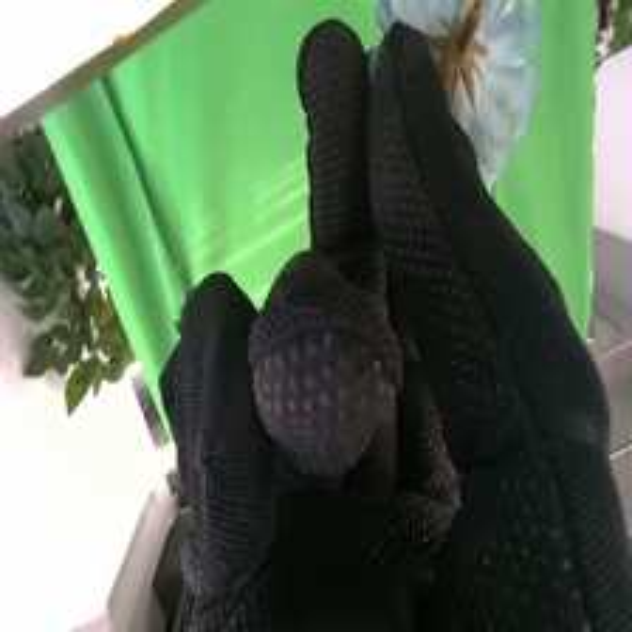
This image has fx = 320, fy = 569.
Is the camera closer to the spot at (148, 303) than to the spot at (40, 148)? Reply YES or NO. YES.
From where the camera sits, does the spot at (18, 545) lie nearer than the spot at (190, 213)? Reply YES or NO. NO.
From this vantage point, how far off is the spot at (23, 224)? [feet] 7.6 feet.
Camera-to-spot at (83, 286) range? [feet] 8.6 feet.
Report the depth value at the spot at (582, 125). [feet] 3.6 feet.
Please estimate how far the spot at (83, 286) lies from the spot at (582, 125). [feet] 10.7 feet.
